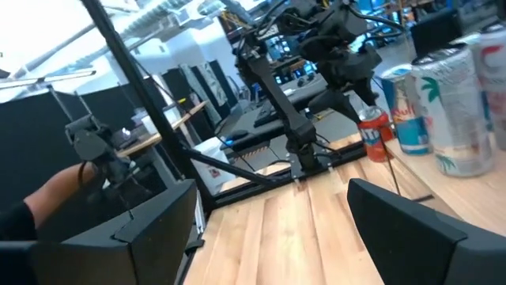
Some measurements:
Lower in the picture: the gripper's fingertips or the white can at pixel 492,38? The gripper's fingertips
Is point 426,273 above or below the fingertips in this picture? Below
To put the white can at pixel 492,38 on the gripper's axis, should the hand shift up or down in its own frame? up
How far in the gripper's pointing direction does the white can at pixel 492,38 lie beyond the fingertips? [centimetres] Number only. 20.2
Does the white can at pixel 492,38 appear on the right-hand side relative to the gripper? Yep
